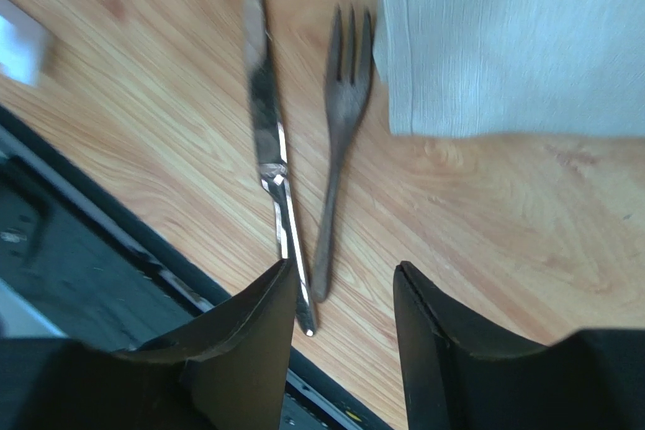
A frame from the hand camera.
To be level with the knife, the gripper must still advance 112 mm.
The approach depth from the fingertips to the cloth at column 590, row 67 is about 61 mm.
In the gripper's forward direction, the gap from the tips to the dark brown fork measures 100 mm.
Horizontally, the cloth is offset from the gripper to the right.
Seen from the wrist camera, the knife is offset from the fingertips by 44 mm to the left.
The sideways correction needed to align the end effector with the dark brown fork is 2 mm to the right.
